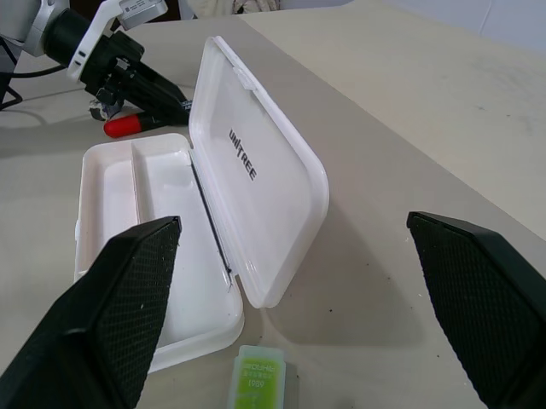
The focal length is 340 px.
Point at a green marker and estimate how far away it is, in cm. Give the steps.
Position in the image: (260, 366)
Edge pixels: (232, 376), (284, 380)
Size in pixels = sqrt((284 - 232)**2 + (380 - 376)**2) = 52 px
Physical size ~ 2.5 cm
Distance = focal length * physical size / size in pixels = 340 * 2.5 / 52 = 16.3 cm
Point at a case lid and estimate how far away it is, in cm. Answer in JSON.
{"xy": [264, 182], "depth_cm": 18.1}
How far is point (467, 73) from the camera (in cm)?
47.3
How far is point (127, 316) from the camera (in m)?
0.065
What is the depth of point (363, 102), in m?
0.403
